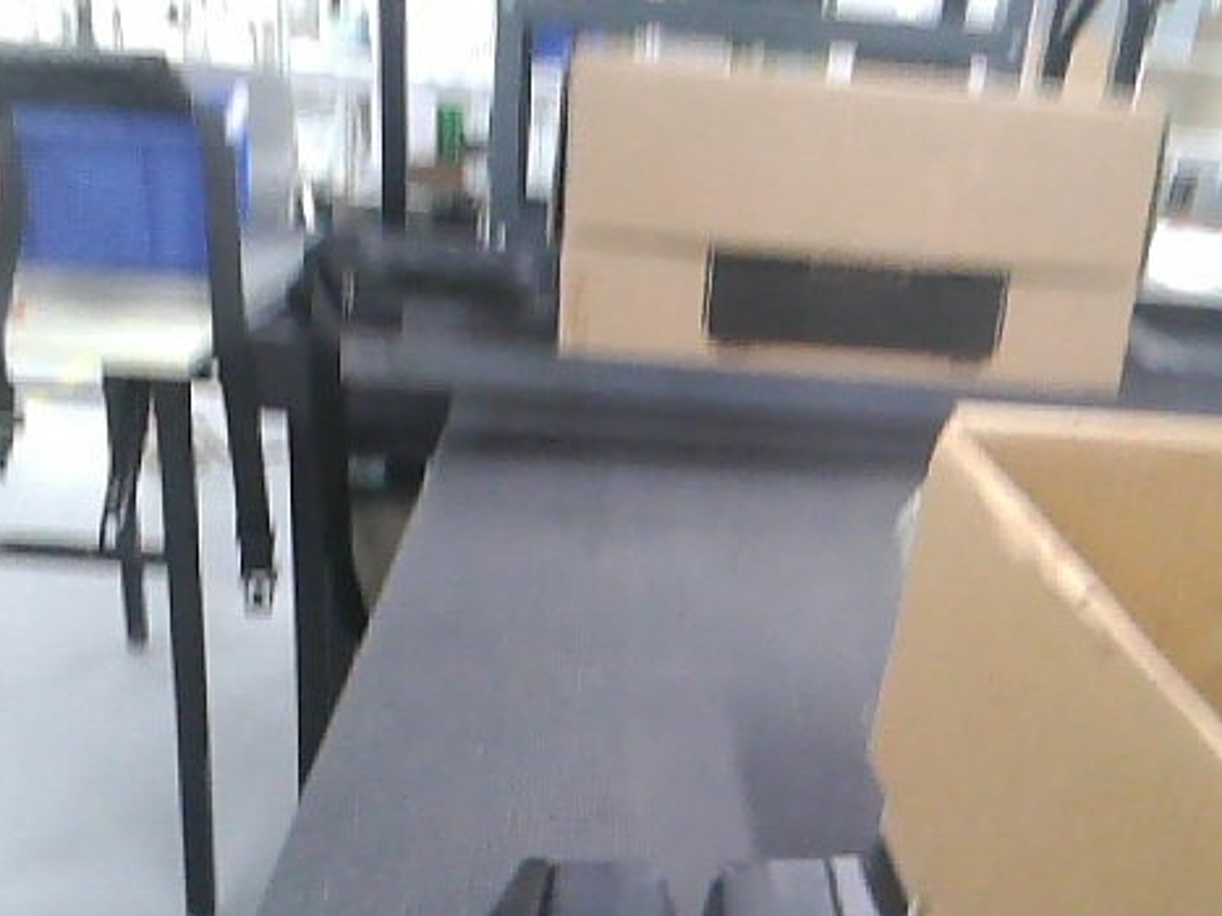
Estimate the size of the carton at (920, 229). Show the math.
Real span: about 48.9 cm
Endpoints: (566, 203), (1145, 247)
Span in the image = sqrt((1145 - 566)^2 + (247 - 203)^2) = 581 px
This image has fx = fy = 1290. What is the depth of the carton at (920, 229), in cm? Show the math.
Depth = focal length * real span / span in the image = 1290 * 48.9 / 581 = 108.6 cm
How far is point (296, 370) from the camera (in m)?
1.522
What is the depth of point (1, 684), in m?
2.276
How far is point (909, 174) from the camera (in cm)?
103.7
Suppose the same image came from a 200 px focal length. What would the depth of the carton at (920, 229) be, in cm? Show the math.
Depth = focal length * real span / span in the image = 200 * 48.9 / 581 = 16.8 cm
